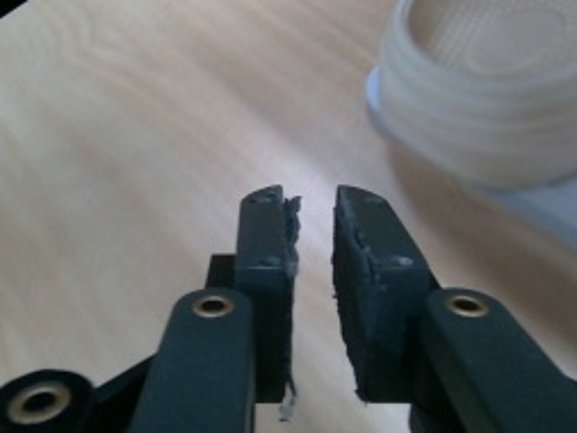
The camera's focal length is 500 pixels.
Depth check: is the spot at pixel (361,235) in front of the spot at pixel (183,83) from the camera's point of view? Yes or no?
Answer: Yes.
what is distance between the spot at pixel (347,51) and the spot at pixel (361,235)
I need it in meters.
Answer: 0.186 meters.
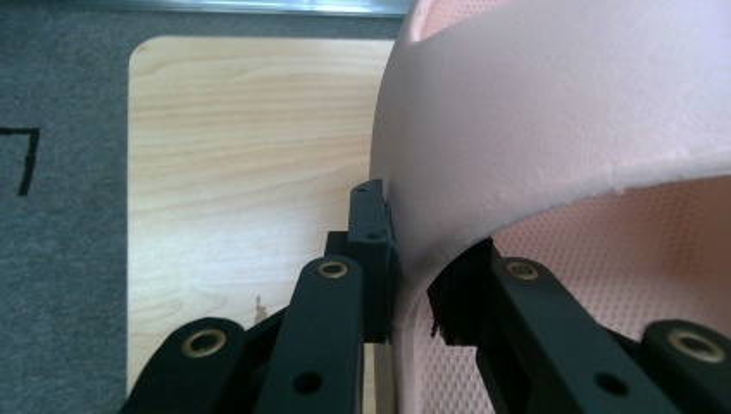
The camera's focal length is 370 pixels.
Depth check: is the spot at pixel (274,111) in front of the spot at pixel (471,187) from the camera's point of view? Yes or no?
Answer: No.
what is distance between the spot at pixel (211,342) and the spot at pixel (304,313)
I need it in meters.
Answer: 0.016 meters.
